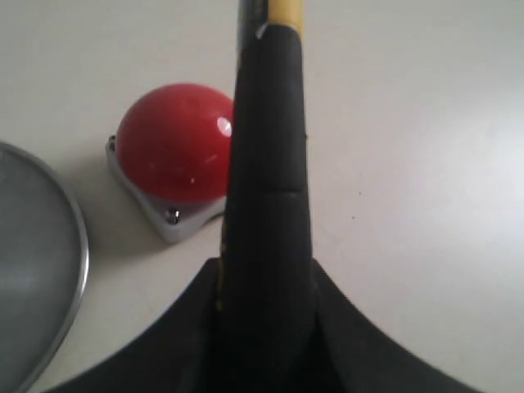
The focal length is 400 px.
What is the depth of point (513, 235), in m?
0.31
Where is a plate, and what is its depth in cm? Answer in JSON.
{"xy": [79, 246], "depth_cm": 24.2}
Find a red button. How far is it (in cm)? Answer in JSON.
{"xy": [173, 139], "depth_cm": 22.1}
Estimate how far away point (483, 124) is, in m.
0.37
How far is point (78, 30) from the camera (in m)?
0.37
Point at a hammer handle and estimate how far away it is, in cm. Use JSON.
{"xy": [266, 164], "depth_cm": 8.6}
